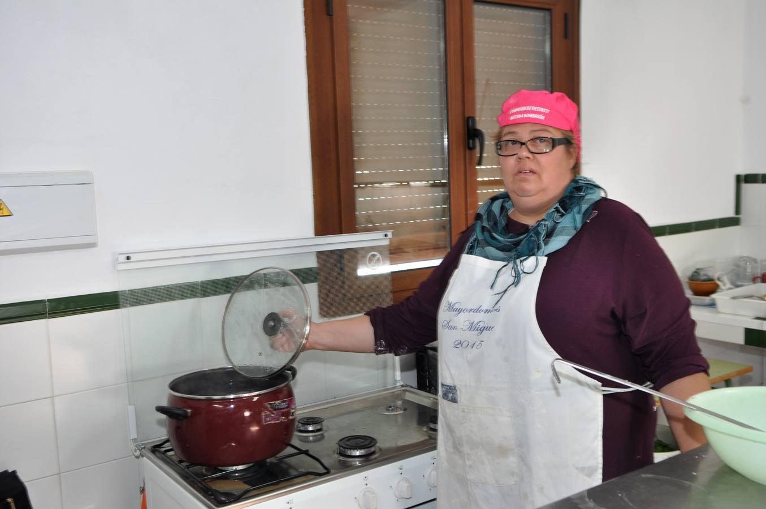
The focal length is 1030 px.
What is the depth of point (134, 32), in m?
2.170
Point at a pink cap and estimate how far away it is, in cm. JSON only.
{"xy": [541, 110], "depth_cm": 194.8}
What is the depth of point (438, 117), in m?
2.792
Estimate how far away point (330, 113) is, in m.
2.510
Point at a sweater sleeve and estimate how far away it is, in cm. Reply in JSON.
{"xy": [656, 309], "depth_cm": 182.1}
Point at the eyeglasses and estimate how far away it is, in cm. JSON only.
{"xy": [530, 145], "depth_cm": 196.8}
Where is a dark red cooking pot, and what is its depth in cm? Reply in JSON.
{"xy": [230, 417], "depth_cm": 195.4}
